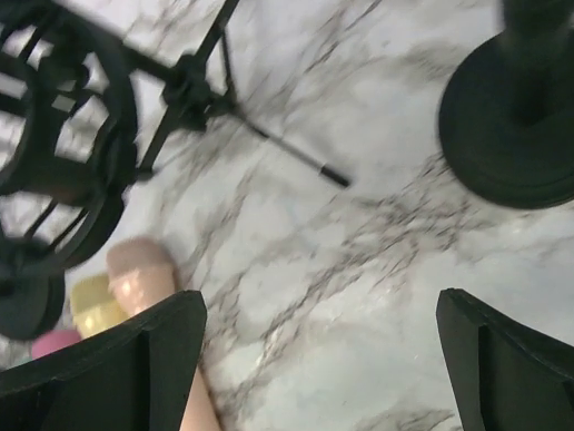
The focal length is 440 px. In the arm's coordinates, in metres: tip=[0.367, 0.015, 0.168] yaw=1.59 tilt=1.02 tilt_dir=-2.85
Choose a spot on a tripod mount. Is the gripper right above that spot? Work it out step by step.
Tripod mount: pixel (536, 111)
Spot straight below the gripper: (422, 290)
Error right in the image ≈ 0.074 m
Error up in the image ≈ 0.099 m
Image right, in the arm's axes = (cos(yaw), sin(yaw)) = (cos(1.59), sin(1.59)) = (-0.019, 1.000)
Image up, in the arm's axes = (-sin(yaw), cos(yaw)) = (-1.000, -0.019)
Move = error right × image right + error up × image up = 0.074 × (-0.019, 1.000) + 0.099 × (-1.000, -0.019) = (-0.100, 0.072) m
Goal = tip + move = (0.367, 0.015) + (-0.100, 0.072) = (0.267, 0.087) m
Distance to move = √((-0.100)² + 0.072²) = 0.123 m
Lined up (within 0.02 m)? 0.123 ≥ 0.02, so no
